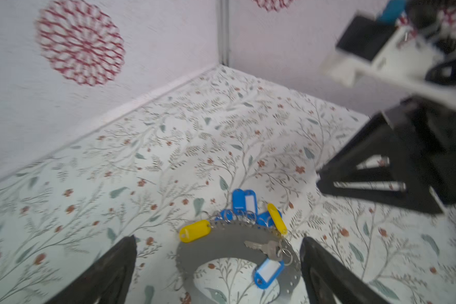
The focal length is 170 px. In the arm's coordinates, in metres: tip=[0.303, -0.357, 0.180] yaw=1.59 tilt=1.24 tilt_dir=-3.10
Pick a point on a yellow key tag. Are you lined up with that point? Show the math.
Yellow key tag: at (198, 229)
Going straight down, the gripper lands at: (223, 294)
Gap right in the image: about -0.036 m
Gap up in the image: about 0.071 m
Image right, in the arm's axes = (cos(yaw), sin(yaw)) = (cos(1.59), sin(1.59)) = (-0.019, 1.000)
Image up, in the arm's axes = (-sin(yaw), cos(yaw)) = (-1.000, -0.019)
Move = gap right * image right + gap up * image up = -0.036 * (-0.019, 1.000) + 0.071 * (-1.000, -0.019) = (-0.070, -0.037) m
Target = tip + move = (0.303, -0.357) + (-0.070, -0.037) = (0.233, -0.394) m
Distance to move = sqrt((-0.070)^2 + (-0.037)^2) = 0.079 m
Lined up (within 0.02 m)? 0.079 >= 0.02, so no
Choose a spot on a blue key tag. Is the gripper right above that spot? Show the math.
Blue key tag: at (270, 268)
Going straight down, the gripper lands at: (223, 294)
Gap right in the image: about 0.066 m
Gap up in the image: about 0.024 m
Image right, in the arm's axes = (cos(yaw), sin(yaw)) = (cos(1.59), sin(1.59)) = (-0.019, 1.000)
Image up, in the arm's axes = (-sin(yaw), cos(yaw)) = (-1.000, -0.019)
Move = gap right * image right + gap up * image up = 0.066 * (-0.019, 1.000) + 0.024 * (-1.000, -0.019) = (-0.025, 0.066) m
Target = tip + move = (0.303, -0.357) + (-0.025, 0.066) = (0.278, -0.291) m
Distance to move = sqrt((-0.025)^2 + 0.066^2) = 0.071 m
Lined up (within 0.02 m)? 0.071 >= 0.02, so no
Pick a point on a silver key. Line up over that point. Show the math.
Silver key: at (270, 248)
Going straight down, the gripper lands at: (223, 294)
Gap right in the image: about 0.072 m
Gap up in the image: about 0.048 m
Image right, in the arm's axes = (cos(yaw), sin(yaw)) = (cos(1.59), sin(1.59)) = (-0.019, 1.000)
Image up, in the arm's axes = (-sin(yaw), cos(yaw)) = (-1.000, -0.019)
Move = gap right * image right + gap up * image up = 0.072 * (-0.019, 1.000) + 0.048 * (-1.000, -0.019) = (-0.049, 0.071) m
Target = tip + move = (0.303, -0.357) + (-0.049, 0.071) = (0.254, -0.286) m
Distance to move = sqrt((-0.049)^2 + 0.071^2) = 0.086 m
Already lined up (within 0.02 m)? 0.086 >= 0.02, so no
